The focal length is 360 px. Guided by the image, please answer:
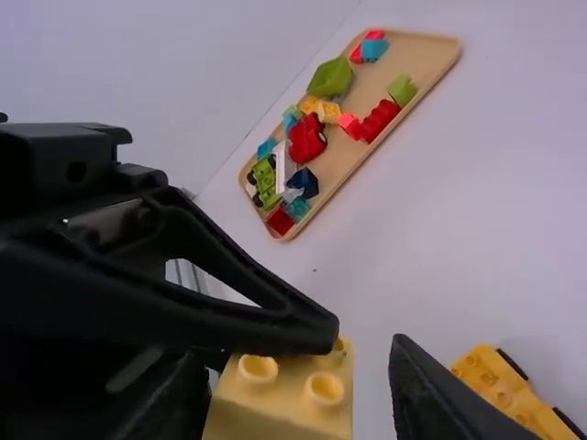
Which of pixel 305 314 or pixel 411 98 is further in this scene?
pixel 411 98

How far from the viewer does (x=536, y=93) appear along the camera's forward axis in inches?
14.70

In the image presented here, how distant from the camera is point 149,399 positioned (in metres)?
0.064

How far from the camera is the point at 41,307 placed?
75mm

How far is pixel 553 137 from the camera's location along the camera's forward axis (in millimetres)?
338

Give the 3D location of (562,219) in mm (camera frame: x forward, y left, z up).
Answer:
(298, -224, 4)

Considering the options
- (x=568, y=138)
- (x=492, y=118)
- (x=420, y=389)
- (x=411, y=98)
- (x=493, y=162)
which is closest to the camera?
(x=420, y=389)

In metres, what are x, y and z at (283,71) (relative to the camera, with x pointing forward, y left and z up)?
(0.771, 0.023, 0.328)

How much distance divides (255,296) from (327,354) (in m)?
0.027

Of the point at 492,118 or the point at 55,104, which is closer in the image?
the point at 492,118

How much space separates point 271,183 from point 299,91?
274mm

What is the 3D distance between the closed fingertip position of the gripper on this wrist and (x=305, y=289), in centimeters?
36.7

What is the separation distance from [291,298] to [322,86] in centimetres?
56.2

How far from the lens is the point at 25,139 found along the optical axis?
0.307ft

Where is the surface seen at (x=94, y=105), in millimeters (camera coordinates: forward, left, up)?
(692, 388, 230)

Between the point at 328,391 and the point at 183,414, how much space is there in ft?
0.111

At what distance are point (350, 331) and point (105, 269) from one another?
0.339 metres

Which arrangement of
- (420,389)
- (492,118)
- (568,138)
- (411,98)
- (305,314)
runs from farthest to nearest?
(411,98) → (492,118) → (568,138) → (305,314) → (420,389)

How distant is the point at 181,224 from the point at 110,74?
0.696 m

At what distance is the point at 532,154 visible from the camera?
343 mm

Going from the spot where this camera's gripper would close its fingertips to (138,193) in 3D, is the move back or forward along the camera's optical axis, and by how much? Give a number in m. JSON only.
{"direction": "forward", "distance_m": 0.021}

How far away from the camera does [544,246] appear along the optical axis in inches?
11.71

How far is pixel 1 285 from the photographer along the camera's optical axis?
2.89 inches

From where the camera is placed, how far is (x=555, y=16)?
406 millimetres

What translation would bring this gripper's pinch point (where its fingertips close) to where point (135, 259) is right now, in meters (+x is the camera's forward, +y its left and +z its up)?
(0.011, 0.048, 0.024)

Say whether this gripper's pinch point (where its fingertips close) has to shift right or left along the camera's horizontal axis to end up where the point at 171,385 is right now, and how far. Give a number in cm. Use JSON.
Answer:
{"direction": "left", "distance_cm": 2.6}

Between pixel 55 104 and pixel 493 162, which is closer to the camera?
pixel 493 162
